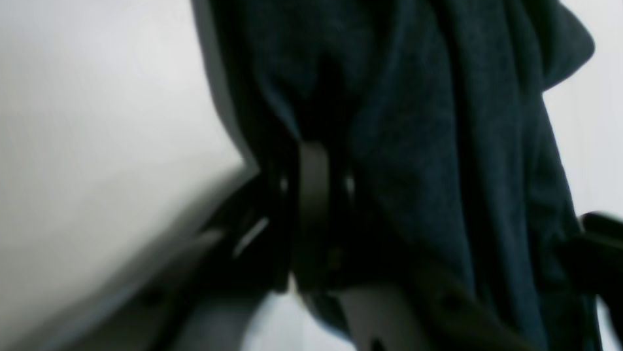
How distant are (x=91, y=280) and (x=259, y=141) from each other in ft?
0.188

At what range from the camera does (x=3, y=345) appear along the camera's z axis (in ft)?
0.238

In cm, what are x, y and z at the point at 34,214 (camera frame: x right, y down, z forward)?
(-6.2, 0.9, 7.6)

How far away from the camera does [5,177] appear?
0.073 metres

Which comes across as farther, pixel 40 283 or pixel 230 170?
pixel 230 170

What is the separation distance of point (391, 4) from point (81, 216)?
4.82 inches

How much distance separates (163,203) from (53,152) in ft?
0.091

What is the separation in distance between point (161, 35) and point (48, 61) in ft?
0.091

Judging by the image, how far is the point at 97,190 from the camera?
8.5 centimetres

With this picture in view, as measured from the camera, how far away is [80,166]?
0.082 meters

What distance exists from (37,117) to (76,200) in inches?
0.79

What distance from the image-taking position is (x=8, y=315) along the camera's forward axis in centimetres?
7.3

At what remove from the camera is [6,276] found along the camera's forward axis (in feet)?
0.240

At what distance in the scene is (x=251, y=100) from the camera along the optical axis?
0.351 ft

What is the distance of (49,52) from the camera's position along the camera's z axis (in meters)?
0.079

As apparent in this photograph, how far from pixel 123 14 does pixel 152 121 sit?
27 millimetres

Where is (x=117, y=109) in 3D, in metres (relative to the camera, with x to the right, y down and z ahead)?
(-0.048, -0.017, 0.088)

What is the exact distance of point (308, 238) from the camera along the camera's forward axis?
10.2cm

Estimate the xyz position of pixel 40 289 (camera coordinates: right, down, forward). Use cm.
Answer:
(-6.1, 2.6, 7.7)
